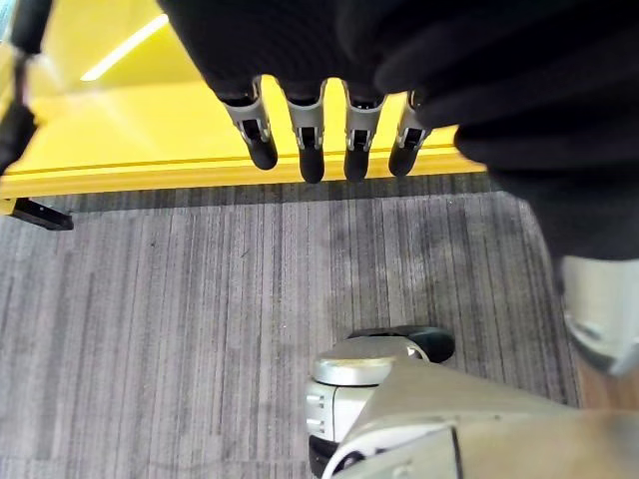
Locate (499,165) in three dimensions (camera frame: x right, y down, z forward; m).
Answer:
(0.048, -0.026, 0.087)

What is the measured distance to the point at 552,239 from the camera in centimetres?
9.6

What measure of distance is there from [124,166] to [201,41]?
477 mm

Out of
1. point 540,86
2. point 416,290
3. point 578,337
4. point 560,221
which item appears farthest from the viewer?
point 416,290

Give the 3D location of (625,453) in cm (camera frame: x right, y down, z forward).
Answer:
(8.7, 5.7, 8.9)

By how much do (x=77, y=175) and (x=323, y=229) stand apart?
40.0cm

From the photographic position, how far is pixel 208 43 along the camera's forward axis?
0.072 m

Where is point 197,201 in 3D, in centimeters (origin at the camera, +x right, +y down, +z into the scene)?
(-27.0, -12.0, 65.2)

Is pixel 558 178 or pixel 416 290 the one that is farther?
pixel 416 290

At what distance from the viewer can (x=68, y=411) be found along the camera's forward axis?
23.48 inches

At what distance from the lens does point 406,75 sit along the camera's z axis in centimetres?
7.7

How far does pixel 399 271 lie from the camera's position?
0.586 metres

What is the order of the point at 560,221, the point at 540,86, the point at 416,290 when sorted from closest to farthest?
the point at 540,86, the point at 560,221, the point at 416,290

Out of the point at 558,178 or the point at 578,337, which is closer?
the point at 558,178

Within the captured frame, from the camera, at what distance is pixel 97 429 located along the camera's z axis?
1.926 ft

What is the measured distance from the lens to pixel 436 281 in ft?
1.895

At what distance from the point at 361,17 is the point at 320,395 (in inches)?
10.05

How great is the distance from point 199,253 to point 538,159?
0.633m

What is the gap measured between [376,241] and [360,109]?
469 millimetres

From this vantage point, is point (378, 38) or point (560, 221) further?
point (560, 221)

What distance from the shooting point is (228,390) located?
1.890 ft

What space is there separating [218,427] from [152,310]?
255 millimetres

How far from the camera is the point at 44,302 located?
0.635 metres
